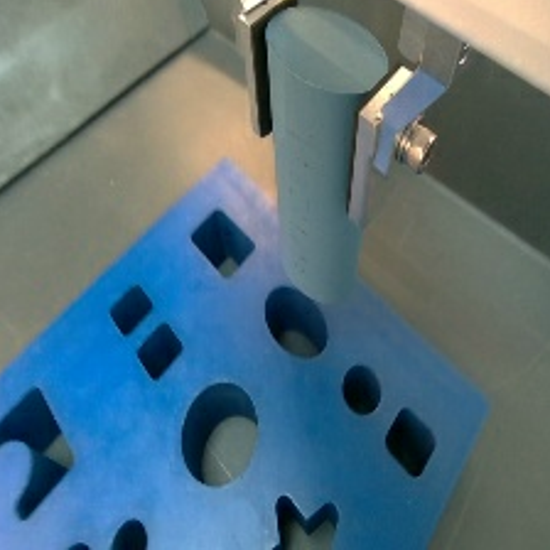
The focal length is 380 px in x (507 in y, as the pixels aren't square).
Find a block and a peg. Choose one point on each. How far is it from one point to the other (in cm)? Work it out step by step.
Block: pixel (138, 450), depth ~ 21.3 cm
Peg: pixel (310, 155), depth ~ 13.3 cm
Gap across the image ~ 14.5 cm
Depth gap = 21.3 - 13.3 = 8.0 cm
Total distance = sqrt(gap across the image**2 + depth gap**2) = sqrt(14.5**2 + 8.0**2) = 16.6 cm
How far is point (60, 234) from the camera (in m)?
0.349
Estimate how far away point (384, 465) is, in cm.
20.5
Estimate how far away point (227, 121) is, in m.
0.411
